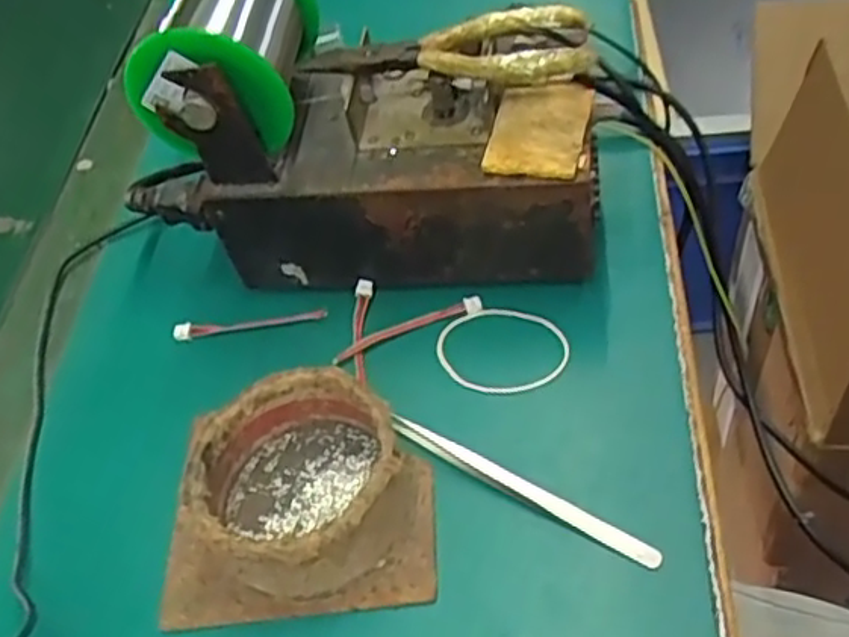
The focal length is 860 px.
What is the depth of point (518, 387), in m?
0.404
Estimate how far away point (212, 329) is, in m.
0.429
